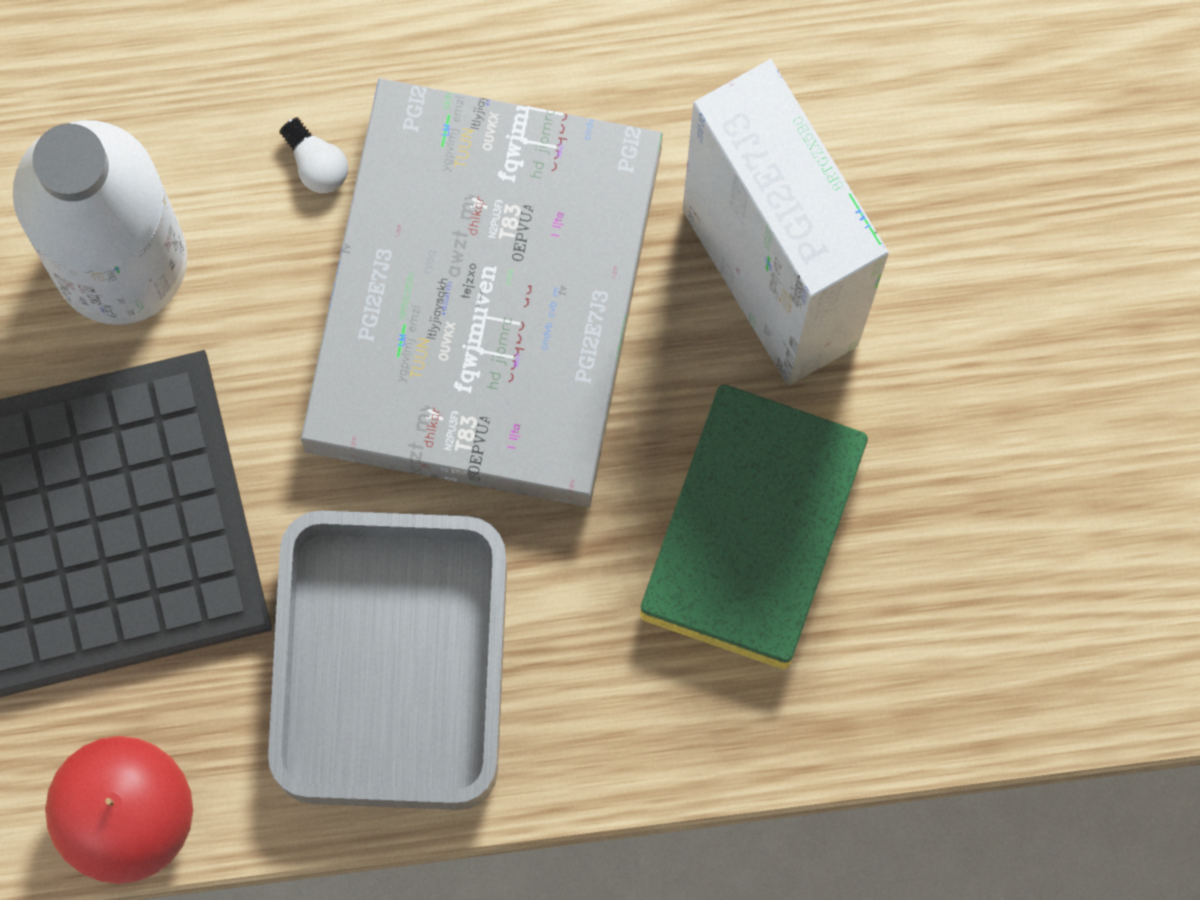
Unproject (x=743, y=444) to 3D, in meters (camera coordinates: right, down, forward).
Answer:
(0.064, -0.002, 1.705)

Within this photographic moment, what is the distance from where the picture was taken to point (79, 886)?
1695 millimetres

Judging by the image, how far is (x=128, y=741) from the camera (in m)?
1.665

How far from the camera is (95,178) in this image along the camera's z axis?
1.576 metres

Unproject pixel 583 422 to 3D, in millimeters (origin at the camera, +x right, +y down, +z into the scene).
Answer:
(-7, -12, 1702)

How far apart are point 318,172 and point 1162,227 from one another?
15.15 inches

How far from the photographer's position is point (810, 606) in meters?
1.693

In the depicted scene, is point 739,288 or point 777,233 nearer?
point 777,233

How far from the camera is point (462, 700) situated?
67.26 inches

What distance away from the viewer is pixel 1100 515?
1.728m

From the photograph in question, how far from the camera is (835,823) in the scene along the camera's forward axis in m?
2.466

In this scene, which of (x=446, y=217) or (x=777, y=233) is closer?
(x=777, y=233)

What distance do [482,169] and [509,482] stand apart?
0.142 m

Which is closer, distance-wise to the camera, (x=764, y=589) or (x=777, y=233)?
(x=777, y=233)

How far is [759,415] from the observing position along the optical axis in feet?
5.603

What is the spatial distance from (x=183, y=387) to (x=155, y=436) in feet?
0.083

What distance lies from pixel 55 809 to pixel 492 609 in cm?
20.8
